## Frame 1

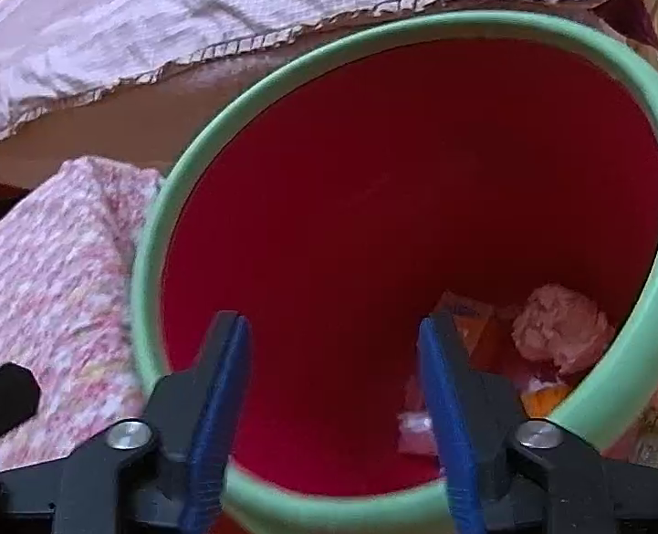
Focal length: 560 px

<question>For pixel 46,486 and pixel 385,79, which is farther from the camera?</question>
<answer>Pixel 385,79</answer>
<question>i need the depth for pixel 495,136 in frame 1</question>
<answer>29.6 centimeters</answer>
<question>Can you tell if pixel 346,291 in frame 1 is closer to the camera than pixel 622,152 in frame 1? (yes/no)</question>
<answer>No</answer>
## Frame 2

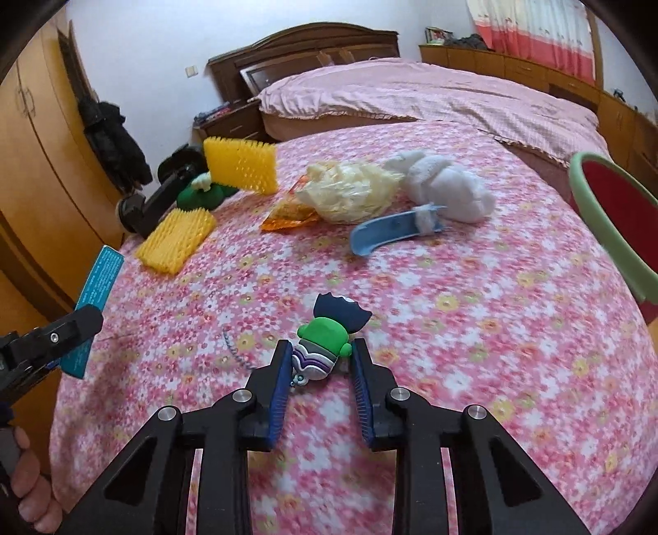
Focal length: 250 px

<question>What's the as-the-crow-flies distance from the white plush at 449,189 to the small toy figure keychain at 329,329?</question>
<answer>12.5 centimeters</answer>
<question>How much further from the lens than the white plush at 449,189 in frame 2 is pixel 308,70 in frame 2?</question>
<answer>142.4 centimeters</answer>
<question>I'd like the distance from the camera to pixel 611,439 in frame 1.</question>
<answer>13.3 centimeters</answer>
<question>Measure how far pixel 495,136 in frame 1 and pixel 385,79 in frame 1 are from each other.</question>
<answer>6.8 centimeters</answer>
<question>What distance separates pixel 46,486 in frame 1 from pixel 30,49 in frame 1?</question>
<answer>140.5 centimeters</answer>
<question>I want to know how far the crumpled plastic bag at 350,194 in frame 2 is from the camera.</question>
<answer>15.3 centimeters</answer>
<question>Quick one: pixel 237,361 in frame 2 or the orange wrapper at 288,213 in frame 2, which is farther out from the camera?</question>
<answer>The orange wrapper at 288,213 in frame 2</answer>
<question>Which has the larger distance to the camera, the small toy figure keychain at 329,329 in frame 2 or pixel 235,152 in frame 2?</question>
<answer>Pixel 235,152 in frame 2</answer>
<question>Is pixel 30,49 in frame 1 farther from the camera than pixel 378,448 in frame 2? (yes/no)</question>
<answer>Yes</answer>
